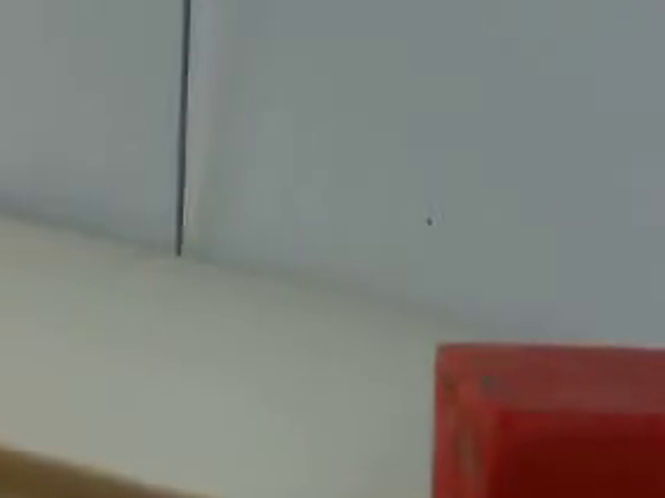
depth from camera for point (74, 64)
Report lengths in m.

About 0.583 metres.

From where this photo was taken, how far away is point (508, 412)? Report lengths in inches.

About 4.1 inches.

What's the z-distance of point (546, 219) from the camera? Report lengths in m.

About 0.563 metres.

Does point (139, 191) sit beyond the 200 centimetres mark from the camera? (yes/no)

No.

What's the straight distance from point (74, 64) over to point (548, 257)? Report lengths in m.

About 0.207 metres.

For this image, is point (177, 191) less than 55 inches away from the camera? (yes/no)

Yes.

